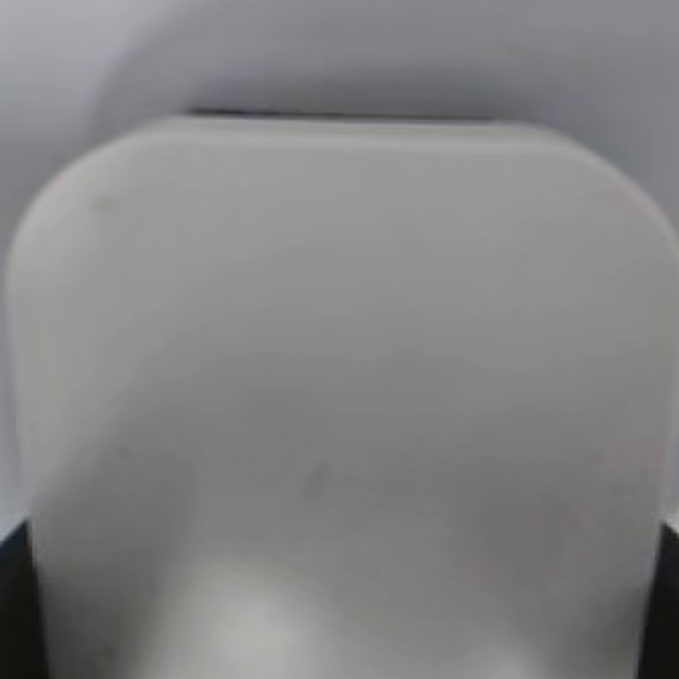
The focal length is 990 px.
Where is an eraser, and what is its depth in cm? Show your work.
Pixel: (342, 440)
Edge pixels: (29, 500), (661, 500)
Apparent size = 661 - 29 = 632 px
Physical size: about 6.3 cm
Distance from the camera = focal length * physical size / apparent size = 990 * 6.3 / 632 = 9.9 cm
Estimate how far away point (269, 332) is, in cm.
9.6
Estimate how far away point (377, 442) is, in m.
0.099
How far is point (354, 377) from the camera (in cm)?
9.7
